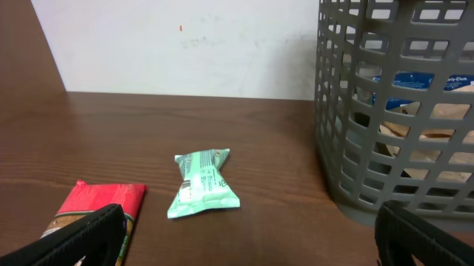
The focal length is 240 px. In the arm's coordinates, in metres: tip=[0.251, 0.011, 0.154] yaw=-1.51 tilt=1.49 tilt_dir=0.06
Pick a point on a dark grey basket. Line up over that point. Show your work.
Dark grey basket: pixel (409, 37)
Going straight down, the gripper lands: below the picture
Error right in the picture ≈ 0.119 m
Error up in the picture ≈ 0.113 m
Picture right, in the arm's axes = (cos(yaw), sin(yaw)) = (cos(-1.51), sin(-1.51)) = (0.061, -0.998)
Picture up, in the arm's axes = (-sin(yaw), cos(yaw)) = (0.998, 0.061)
Move = error right × picture right + error up × picture up = 0.119 × (0.061, -0.998) + 0.113 × (0.998, 0.061) = (0.120, -0.112) m
Target = tip + move = (0.251, 0.011) + (0.120, -0.112) = (0.371, -0.101) m
Length of the move = √(0.120² + (-0.112)²) = 0.164 m
Lined up to begin with (within 0.02 m)? 0.164 ≥ 0.02, so no
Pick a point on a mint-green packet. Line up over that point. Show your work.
Mint-green packet: pixel (204, 193)
Going straight down, the gripper lands: below the picture
Error right in the picture ≈ -0.041 m
Error up in the picture ≈ 0.153 m
Picture right, in the arm's axes = (cos(yaw), sin(yaw)) = (cos(-1.51), sin(-1.51)) = (0.061, -0.998)
Picture up, in the arm's axes = (-sin(yaw), cos(yaw)) = (0.998, 0.061)
Move = error right × picture right + error up × picture up = -0.041 × (0.061, -0.998) + 0.153 × (0.998, 0.061) = (0.150, 0.050) m
Target = tip + move = (0.251, 0.011) + (0.150, 0.050) = (0.401, 0.061) m
Length of the move = √(0.150² + 0.050²) = 0.158 m
Lined up to begin with (within 0.02 m)? 0.158 ≥ 0.02, so no
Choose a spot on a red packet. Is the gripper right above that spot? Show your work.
Red packet: pixel (89, 196)
Going straight down, the gripper lands: below the picture
Error right in the picture ≈ -0.185 m
Error up in the picture ≈ 0.150 m
Picture right, in the arm's axes = (cos(yaw), sin(yaw)) = (cos(-1.51), sin(-1.51)) = (0.061, -0.998)
Picture up, in the arm's axes = (-sin(yaw), cos(yaw)) = (0.998, 0.061)
Move = error right × picture right + error up × picture up = -0.185 × (0.061, -0.998) + 0.150 × (0.998, 0.061) = (0.138, 0.194) m
Target = tip + move = (0.251, 0.011) + (0.138, 0.194) = (0.389, 0.205) m
Length of the move = √(0.138² + 0.194²) = 0.238 m
Lined up (within 0.02 m)? 0.238 ≥ 0.02, so no
